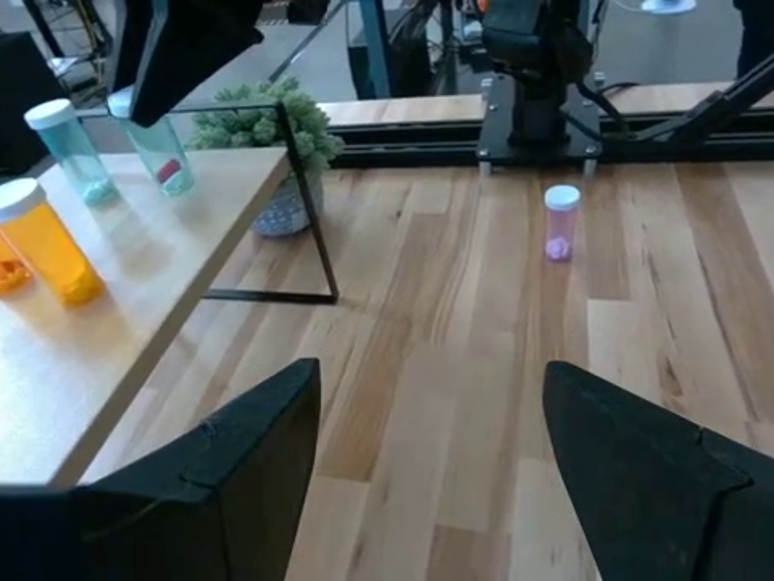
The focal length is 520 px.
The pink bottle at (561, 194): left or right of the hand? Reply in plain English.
Should be right.

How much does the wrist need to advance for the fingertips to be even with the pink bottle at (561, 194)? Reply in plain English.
The pink bottle at (561, 194): 321 mm.

